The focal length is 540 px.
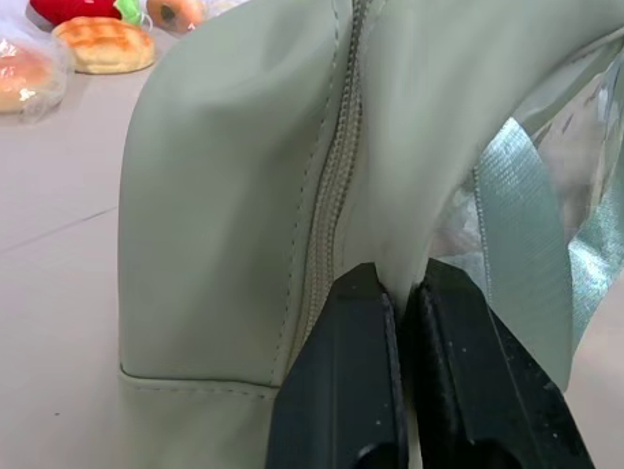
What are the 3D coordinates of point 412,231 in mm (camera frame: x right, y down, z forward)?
(17, -1, 87)

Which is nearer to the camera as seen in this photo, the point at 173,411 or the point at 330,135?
the point at 330,135

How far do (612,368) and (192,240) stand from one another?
223 mm

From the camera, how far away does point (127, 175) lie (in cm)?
12.0

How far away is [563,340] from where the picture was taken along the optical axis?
0.426 feet

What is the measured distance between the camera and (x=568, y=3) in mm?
114

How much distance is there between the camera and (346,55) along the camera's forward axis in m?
0.100

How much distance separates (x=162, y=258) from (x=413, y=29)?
2.80 inches

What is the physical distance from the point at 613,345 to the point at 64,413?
254 millimetres

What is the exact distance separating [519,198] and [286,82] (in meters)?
0.053

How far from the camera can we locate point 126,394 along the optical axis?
0.437ft

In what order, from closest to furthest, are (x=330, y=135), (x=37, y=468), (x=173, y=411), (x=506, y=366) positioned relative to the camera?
(x=506, y=366)
(x=330, y=135)
(x=173, y=411)
(x=37, y=468)

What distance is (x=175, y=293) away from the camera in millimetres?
122

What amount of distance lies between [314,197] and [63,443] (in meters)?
0.146

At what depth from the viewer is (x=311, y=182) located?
0.108m

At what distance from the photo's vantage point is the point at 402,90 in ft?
0.309

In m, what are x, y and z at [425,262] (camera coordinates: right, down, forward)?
(0.019, 0.005, 0.087)

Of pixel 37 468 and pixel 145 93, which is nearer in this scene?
pixel 145 93

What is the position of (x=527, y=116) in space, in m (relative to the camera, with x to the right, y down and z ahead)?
(0.049, -0.027, 0.117)

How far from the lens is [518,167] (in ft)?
0.351

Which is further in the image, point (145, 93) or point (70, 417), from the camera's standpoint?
point (70, 417)

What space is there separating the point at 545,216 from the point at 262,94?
6.6cm

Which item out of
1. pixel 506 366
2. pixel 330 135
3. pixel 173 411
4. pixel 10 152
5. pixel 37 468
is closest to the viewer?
pixel 506 366
